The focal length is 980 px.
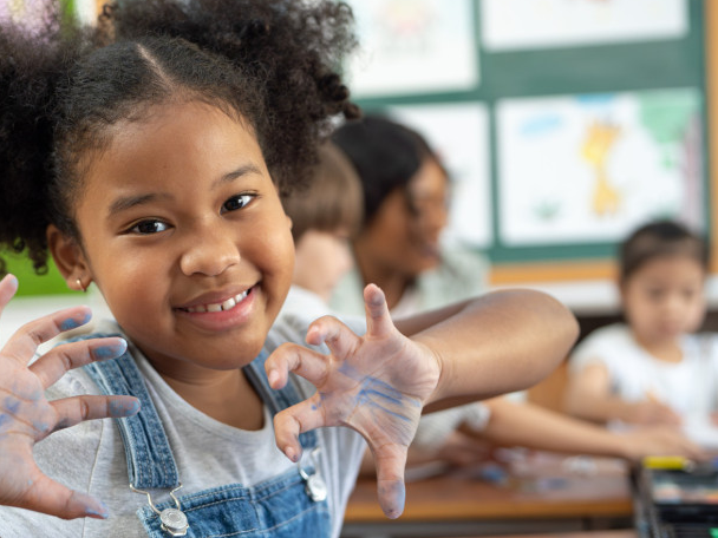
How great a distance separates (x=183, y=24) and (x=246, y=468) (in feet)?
1.39

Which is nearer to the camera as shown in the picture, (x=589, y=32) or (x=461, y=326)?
(x=461, y=326)

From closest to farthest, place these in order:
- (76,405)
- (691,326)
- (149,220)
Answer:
(76,405)
(149,220)
(691,326)

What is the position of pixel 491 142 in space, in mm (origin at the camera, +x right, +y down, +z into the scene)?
(375, -360, 2872)

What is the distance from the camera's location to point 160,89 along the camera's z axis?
0.79m

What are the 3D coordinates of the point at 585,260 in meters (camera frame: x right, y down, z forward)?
(0.64, -0.02, 2.86)

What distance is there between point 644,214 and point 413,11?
866mm

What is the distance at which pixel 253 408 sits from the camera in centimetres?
92

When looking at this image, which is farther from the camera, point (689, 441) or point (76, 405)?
point (689, 441)

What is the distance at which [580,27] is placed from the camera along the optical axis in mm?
2850

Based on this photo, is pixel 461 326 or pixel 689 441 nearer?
pixel 461 326

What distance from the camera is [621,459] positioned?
1.54 metres

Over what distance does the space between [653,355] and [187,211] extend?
1.94 meters

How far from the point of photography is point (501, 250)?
9.43 feet

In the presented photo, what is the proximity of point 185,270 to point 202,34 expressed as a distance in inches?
11.8

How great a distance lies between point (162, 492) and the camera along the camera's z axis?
0.77 m

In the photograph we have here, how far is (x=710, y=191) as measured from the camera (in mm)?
2830

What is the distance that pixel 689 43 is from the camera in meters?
2.83

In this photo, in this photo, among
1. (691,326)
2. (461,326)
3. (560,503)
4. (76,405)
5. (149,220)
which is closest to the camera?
(76,405)

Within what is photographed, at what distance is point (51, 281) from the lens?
9.34 feet

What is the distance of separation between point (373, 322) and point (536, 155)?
226 centimetres

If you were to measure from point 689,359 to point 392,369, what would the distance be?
193cm

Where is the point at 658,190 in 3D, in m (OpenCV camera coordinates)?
(0.83, -0.22, 2.84)
